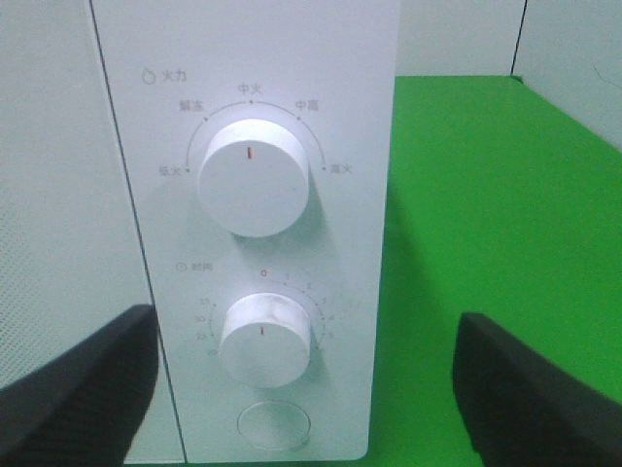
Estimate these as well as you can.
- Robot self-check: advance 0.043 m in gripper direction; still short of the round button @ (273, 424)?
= yep
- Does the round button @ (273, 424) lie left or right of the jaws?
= left
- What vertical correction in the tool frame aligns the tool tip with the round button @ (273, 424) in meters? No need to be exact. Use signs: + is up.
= -0.11
